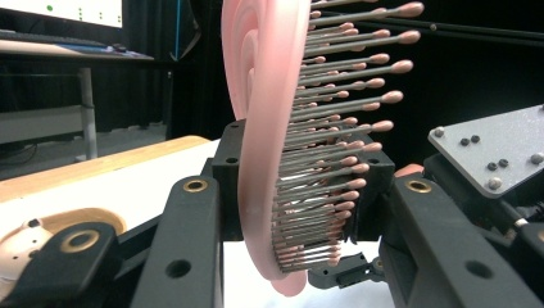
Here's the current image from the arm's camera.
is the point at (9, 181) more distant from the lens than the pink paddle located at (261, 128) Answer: yes
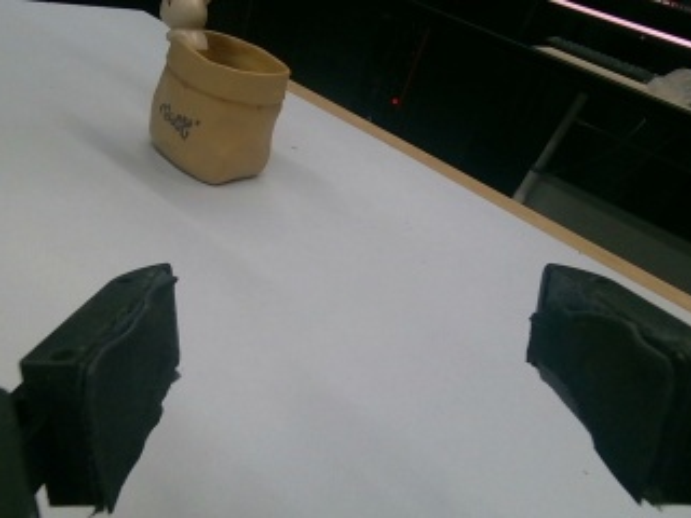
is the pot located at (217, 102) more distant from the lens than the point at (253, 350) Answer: yes
